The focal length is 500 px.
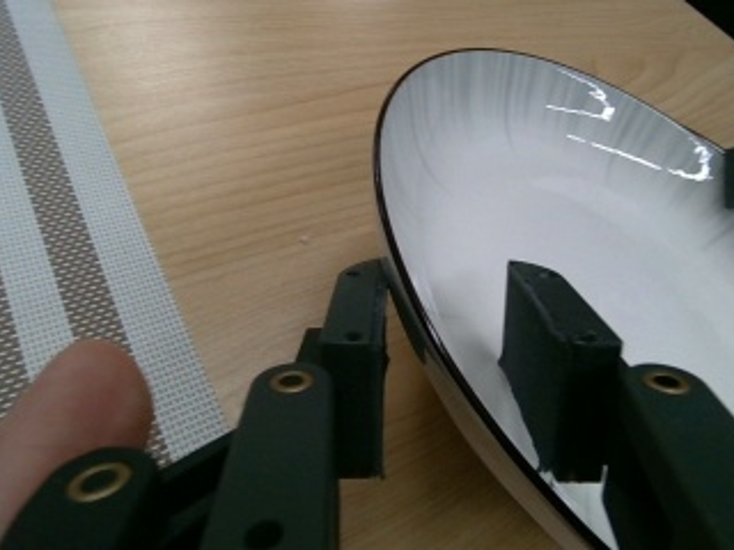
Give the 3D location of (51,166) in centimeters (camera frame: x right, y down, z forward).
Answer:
(-9.9, -3.4, 16.3)

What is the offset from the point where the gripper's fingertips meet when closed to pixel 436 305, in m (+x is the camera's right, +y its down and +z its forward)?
(-0.001, 0.000, 0.006)

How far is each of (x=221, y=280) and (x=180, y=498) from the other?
96 millimetres

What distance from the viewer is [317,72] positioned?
226mm

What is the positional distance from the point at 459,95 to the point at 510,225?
0.05 meters

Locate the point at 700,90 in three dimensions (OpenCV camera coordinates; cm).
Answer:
(23.0, -12.8, 32.5)

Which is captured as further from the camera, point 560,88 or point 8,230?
point 560,88

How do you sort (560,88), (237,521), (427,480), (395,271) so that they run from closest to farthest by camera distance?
(237,521) → (395,271) → (427,480) → (560,88)

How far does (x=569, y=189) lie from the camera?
0.18m

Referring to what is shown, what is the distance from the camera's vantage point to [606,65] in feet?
1.01

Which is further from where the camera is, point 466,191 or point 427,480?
point 466,191

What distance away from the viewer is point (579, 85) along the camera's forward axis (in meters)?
0.18

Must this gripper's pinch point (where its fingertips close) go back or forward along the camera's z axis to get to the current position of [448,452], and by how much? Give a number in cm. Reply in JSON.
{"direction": "forward", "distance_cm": 2.8}

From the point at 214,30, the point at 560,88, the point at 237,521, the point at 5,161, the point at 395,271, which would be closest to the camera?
the point at 237,521

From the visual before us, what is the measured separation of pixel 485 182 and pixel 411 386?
0.07 meters

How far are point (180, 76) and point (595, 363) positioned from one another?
0.19 meters

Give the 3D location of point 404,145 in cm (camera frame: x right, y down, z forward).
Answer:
(1.1, -3.7, 14.2)

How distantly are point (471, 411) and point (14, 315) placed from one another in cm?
12.3

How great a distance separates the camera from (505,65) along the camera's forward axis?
0.564 feet

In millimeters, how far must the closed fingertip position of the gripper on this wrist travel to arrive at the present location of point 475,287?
29

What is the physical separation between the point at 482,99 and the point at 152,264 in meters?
0.12

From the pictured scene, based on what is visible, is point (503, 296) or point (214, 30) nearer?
point (503, 296)

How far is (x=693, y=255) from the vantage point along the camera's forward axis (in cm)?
18.3

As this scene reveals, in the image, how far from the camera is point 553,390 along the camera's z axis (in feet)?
0.25

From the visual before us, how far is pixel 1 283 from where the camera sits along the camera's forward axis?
0.14m

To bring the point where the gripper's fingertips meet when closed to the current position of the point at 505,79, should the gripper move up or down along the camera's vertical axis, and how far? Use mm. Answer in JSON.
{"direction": "up", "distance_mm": 77}

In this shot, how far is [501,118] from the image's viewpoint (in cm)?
17.4
